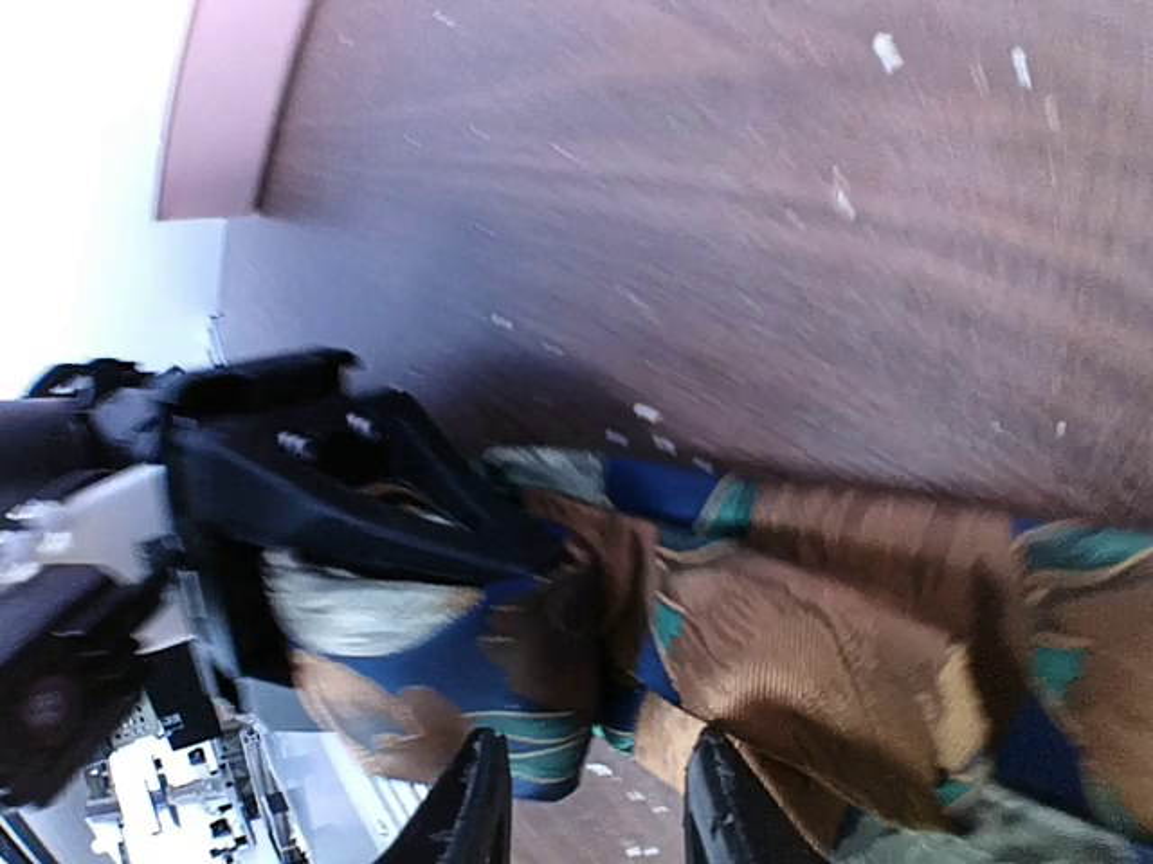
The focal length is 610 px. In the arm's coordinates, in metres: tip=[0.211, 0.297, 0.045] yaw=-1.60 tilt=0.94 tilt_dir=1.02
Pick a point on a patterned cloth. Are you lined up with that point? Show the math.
Patterned cloth: pixel (923, 666)
Where the gripper would land, going straight down: (672, 721)
Gap right in the picture ≈ 0.046 m
Gap up in the picture ≈ 0.021 m
Picture right, in the arm's axes = (cos(yaw), sin(yaw)) = (cos(-1.60), sin(-1.60)) = (-0.029, -1.000)
Picture up, in the arm's axes = (-sin(yaw), cos(yaw)) = (1.000, -0.029)
Move = gap right * picture right + gap up * picture up = 0.046 * (-0.029, -1.000) + 0.021 * (1.000, -0.029) = (0.020, -0.047) m
Goal = tip + move = (0.211, 0.297) + (0.020, -0.047) = (0.231, 0.250) m
Length of the move = sqrt(0.020^2 + (-0.047)^2) = 0.051 m
Lined up (within 0.02 m)? 0.051 >= 0.02, so no
